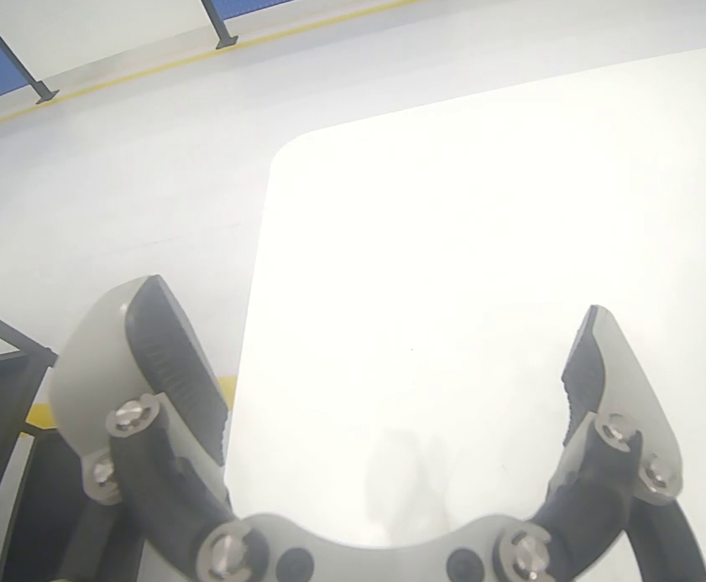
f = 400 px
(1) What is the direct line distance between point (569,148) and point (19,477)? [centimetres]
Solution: 156.3 cm
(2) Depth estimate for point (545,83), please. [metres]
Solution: 0.430 m
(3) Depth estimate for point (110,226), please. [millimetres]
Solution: 1865 mm
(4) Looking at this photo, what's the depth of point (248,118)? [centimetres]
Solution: 211.8 cm
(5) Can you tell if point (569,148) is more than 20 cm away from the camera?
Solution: yes
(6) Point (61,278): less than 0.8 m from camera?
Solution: no
